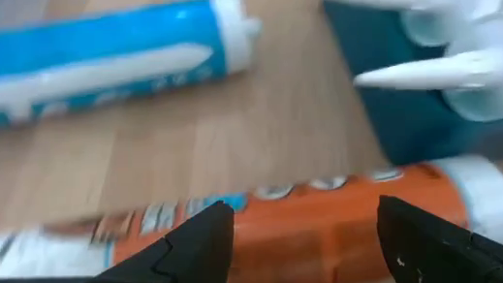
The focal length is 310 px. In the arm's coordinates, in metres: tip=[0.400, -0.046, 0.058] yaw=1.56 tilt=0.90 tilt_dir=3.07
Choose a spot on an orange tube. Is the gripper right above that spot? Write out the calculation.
Orange tube: pixel (291, 230)
Where the gripper would land: (295, 222)
Gap right in the image ≈ -0.002 m
Gap up in the image ≈ -0.003 m
Image right, in the arm's axes = (cos(yaw), sin(yaw)) = (cos(1.56), sin(1.56)) = (0.011, 1.000)
Image up, in the arm's axes = (-sin(yaw), cos(yaw)) = (-1.000, 0.011)
Move = gap right × image right + gap up × image up = -0.002 × (0.011, 1.000) + (-0.003) × (-1.000, 0.011) = (0.003, -0.002) m
Goal = tip + move = (0.400, -0.046) + (0.003, -0.002) = (0.403, -0.048) m
Distance to move = √(0.003² + (-0.002)²) = 0.004 m
Lined up (within 0.02 m)? 0.004 < 0.02, so yes
